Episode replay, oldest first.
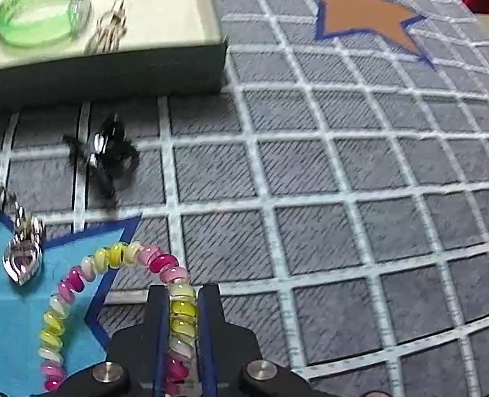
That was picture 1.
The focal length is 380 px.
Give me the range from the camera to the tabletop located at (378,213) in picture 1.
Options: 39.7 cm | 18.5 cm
18.5 cm
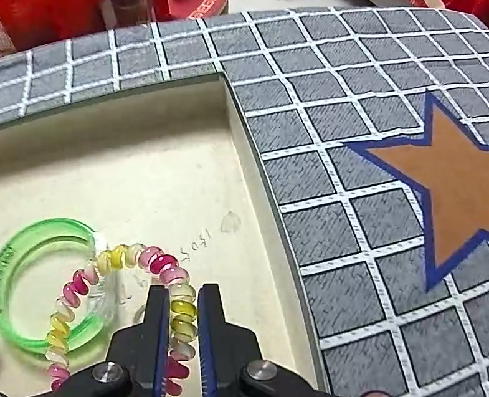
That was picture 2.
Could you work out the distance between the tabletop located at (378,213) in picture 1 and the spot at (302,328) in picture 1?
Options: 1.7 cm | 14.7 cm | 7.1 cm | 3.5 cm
7.1 cm
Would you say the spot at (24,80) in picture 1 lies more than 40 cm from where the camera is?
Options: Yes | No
No
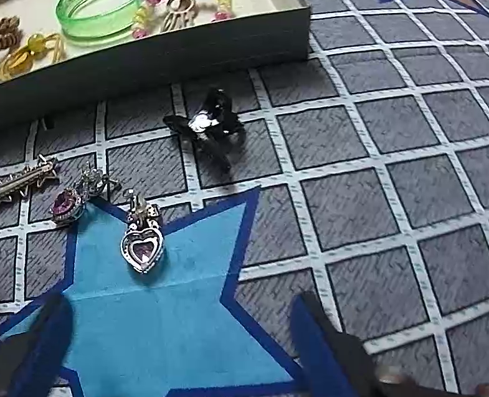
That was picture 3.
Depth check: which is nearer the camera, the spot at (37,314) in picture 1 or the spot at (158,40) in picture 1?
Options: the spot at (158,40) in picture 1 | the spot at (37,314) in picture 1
the spot at (37,314) in picture 1
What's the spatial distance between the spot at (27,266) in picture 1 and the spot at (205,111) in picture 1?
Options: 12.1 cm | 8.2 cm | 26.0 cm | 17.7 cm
12.1 cm
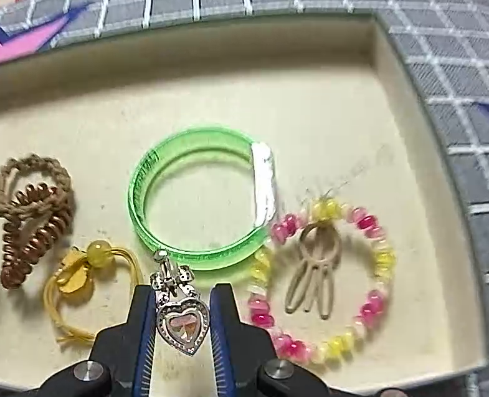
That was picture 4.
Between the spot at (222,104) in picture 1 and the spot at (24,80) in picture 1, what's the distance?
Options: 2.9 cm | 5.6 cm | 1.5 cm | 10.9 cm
10.9 cm
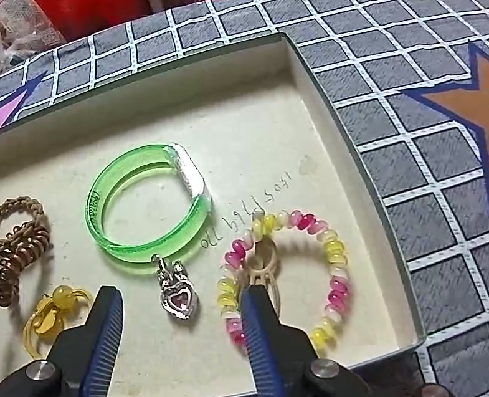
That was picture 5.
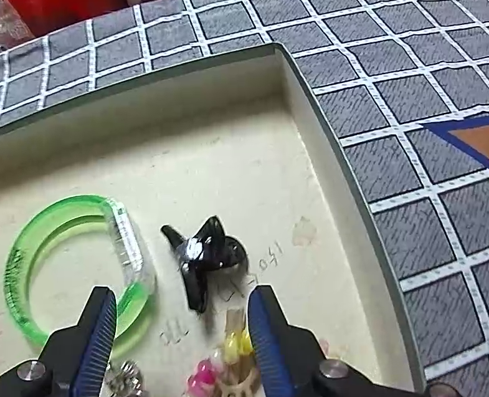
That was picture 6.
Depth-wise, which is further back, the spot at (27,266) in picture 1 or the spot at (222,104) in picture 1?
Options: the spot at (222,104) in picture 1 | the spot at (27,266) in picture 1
the spot at (222,104) in picture 1
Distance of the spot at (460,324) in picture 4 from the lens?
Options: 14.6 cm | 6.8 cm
14.6 cm
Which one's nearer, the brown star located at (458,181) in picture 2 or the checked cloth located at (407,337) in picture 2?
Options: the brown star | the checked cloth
the checked cloth
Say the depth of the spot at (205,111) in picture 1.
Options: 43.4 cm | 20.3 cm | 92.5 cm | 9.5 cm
20.3 cm
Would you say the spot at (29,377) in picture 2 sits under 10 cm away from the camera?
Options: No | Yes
No
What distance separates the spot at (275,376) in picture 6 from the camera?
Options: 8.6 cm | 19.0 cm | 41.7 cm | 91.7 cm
8.6 cm
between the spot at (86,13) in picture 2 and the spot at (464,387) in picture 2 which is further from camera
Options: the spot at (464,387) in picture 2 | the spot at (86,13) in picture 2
the spot at (86,13) in picture 2
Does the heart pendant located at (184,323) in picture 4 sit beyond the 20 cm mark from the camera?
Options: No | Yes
No
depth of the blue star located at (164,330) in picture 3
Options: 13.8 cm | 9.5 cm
13.8 cm
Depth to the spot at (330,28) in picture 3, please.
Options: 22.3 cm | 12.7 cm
22.3 cm
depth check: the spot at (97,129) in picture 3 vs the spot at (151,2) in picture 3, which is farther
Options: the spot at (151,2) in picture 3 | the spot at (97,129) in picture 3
the spot at (151,2) in picture 3
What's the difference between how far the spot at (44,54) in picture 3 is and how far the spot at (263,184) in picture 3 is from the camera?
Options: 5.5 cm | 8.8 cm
5.5 cm
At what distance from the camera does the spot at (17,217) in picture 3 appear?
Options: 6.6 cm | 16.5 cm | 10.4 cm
16.5 cm
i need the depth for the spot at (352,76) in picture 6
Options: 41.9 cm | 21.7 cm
21.7 cm
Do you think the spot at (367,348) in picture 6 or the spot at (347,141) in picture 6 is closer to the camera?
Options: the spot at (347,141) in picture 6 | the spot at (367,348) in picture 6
the spot at (367,348) in picture 6
